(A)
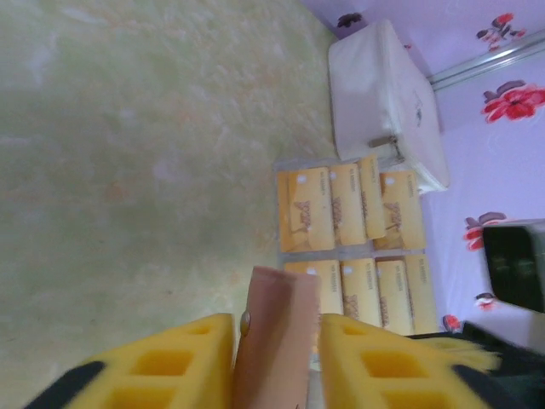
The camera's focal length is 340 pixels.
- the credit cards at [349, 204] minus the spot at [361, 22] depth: -24.0 cm.
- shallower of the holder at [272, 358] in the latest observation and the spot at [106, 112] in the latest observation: The holder at [272, 358] in the latest observation.
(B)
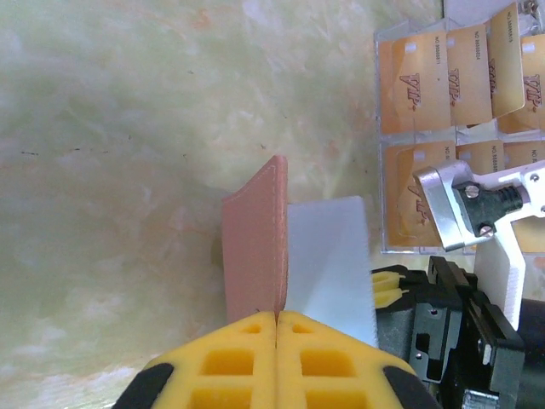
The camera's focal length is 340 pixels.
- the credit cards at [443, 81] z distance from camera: 27.5 cm.
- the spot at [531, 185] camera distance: 14.5 cm.
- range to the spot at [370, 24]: 30.0 cm.
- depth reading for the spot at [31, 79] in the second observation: 13.7 cm.
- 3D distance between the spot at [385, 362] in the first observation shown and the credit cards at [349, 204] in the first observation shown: 28.6 cm.
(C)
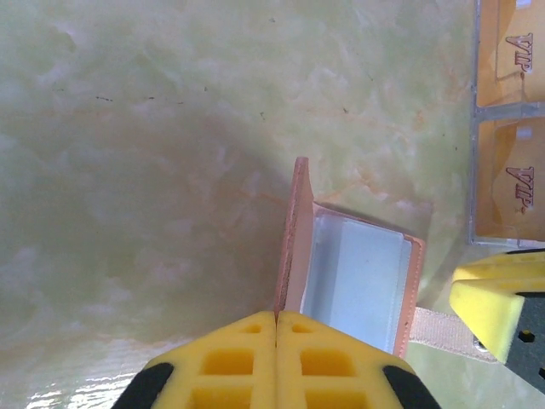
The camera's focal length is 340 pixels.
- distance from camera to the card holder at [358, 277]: 17.5 cm.
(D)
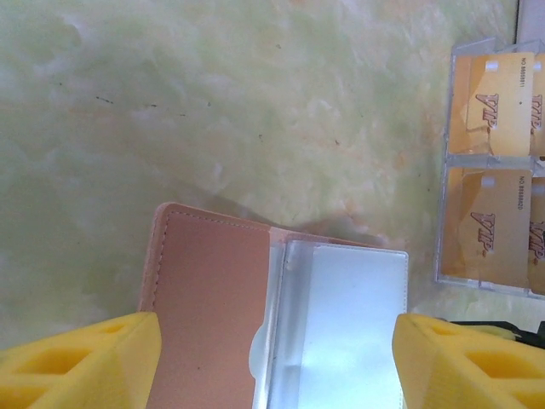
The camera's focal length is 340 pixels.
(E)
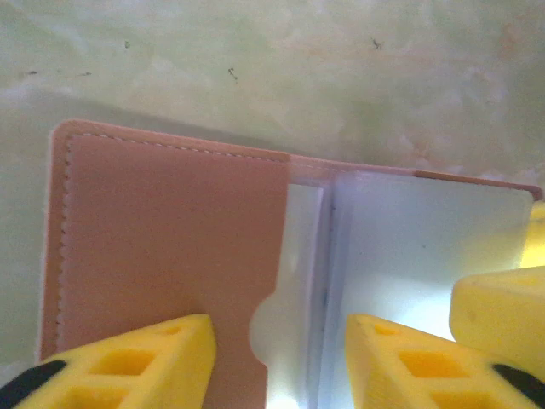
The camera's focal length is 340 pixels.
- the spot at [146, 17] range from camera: 9.0 cm.
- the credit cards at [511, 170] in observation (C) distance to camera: 23.5 cm.
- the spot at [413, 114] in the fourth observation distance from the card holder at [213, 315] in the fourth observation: 20.2 cm.
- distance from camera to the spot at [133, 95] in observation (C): 12.9 cm.
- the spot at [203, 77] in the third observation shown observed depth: 14.4 cm.
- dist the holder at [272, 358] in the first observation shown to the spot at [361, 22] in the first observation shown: 63.6 cm.
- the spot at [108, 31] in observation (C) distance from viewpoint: 12.5 cm.
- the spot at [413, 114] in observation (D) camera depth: 24.2 cm.
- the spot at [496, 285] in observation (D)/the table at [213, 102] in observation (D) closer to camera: The table at [213, 102] in observation (D).
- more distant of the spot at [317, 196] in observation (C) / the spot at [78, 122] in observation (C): The spot at [317, 196] in observation (C).
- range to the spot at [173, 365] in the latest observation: 6.3 cm.
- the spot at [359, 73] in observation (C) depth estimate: 19.2 cm.
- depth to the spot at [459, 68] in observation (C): 24.4 cm.
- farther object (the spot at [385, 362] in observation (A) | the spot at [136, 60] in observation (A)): The spot at [136, 60] in observation (A).
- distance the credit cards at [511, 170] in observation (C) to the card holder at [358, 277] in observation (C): 15.1 cm.
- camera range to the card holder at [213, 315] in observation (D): 12.4 cm.
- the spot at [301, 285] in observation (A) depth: 8.7 cm.
